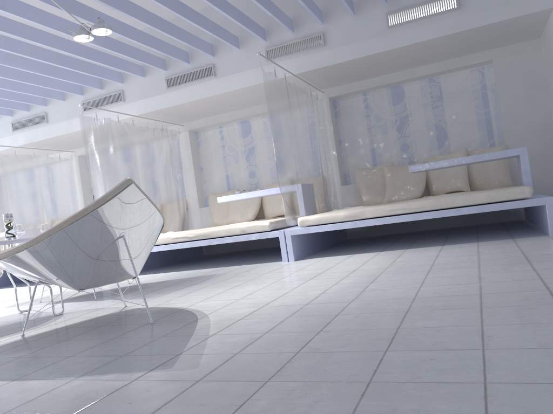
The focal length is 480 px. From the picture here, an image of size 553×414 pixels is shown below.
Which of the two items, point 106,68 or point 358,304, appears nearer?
point 358,304

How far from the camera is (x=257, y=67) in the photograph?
5.60 m

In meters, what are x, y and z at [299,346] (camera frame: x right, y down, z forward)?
(0.08, 0.48, 1.66)

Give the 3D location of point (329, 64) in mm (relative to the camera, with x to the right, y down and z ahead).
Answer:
(586, -1568, 5276)

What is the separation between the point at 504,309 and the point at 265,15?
468 cm

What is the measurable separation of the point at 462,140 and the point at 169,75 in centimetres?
374

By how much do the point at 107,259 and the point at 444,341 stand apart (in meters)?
1.76

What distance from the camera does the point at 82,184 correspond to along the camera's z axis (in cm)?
803

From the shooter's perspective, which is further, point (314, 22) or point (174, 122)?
point (174, 122)

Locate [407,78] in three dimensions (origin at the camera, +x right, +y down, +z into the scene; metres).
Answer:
(1.62, -1.59, 5.93)

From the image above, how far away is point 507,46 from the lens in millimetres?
5488

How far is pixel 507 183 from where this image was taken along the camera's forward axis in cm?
540

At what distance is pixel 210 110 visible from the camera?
663 centimetres

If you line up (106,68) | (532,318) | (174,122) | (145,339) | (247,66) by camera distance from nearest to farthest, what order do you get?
(532,318) → (145,339) → (247,66) → (106,68) → (174,122)

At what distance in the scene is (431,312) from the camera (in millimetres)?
1856

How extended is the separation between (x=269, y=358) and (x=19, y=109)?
6.73m

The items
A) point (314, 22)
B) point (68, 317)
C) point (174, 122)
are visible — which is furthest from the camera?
point (174, 122)

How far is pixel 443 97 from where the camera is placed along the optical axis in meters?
5.96

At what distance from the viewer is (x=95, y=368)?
1.73 metres

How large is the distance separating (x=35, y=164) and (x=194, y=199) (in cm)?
252

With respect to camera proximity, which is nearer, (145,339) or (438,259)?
(145,339)

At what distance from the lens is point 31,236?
7092 mm

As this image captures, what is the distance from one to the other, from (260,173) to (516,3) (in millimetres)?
3777
